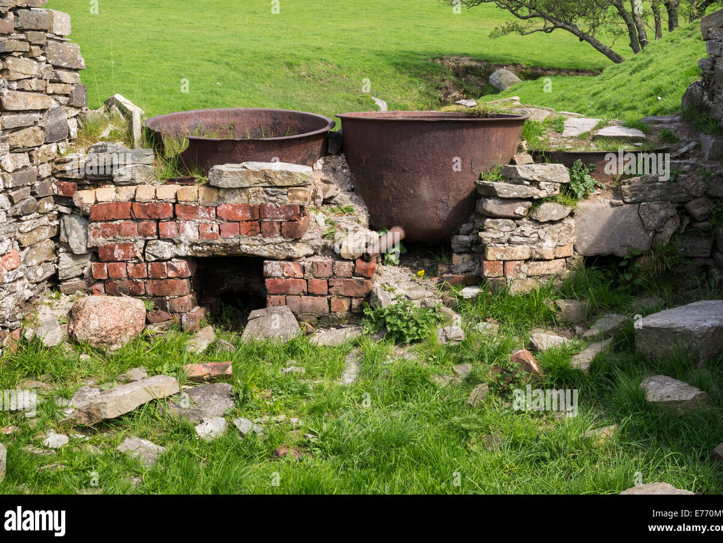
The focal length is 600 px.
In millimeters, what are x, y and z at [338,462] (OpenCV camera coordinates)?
(-113, 959, 3036)

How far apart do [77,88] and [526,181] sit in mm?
3651

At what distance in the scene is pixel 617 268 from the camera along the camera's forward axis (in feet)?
16.4

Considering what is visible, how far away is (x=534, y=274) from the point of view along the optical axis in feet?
15.7

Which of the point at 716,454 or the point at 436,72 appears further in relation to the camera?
the point at 436,72

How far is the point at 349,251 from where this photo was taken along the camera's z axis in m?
4.65

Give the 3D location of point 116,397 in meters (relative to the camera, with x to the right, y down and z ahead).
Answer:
(-1.36, 0.70, 3.38)

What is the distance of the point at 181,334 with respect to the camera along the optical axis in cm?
443

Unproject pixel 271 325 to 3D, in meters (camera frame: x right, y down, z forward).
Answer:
(-0.67, 0.40, 4.46)

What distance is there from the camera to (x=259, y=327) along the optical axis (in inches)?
176

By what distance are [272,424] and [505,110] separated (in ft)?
12.9

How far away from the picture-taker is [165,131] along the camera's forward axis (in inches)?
203

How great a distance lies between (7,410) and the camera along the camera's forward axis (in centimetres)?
348

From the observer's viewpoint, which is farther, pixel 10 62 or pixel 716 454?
pixel 10 62

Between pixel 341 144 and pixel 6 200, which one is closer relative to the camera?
pixel 6 200

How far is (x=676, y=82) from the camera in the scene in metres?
7.22

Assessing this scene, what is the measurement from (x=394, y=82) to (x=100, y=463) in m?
14.0

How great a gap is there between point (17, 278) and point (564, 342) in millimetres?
3831

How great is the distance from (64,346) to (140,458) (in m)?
1.51

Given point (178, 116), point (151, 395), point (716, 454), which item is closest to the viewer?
point (716, 454)

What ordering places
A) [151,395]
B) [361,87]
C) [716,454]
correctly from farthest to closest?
[361,87] > [151,395] > [716,454]

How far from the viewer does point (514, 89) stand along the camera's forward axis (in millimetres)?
13540

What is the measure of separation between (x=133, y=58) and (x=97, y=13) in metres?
5.71
